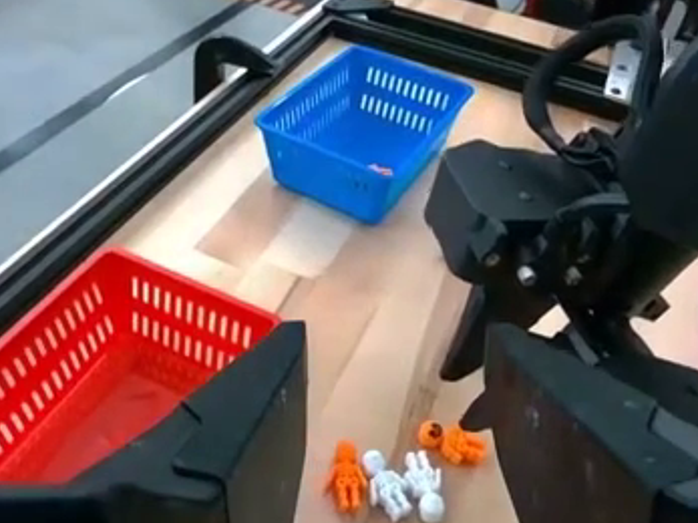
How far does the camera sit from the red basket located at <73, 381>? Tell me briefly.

0.347 metres, roughly.

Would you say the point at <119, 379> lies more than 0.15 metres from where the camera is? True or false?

true

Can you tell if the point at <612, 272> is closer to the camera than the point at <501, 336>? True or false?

false

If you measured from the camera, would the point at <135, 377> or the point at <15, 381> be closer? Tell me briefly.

The point at <15, 381>, I think.

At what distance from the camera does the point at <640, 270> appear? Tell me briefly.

Close to 0.246 metres.

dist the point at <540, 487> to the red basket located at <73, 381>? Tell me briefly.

Around 0.315 metres, point to point.

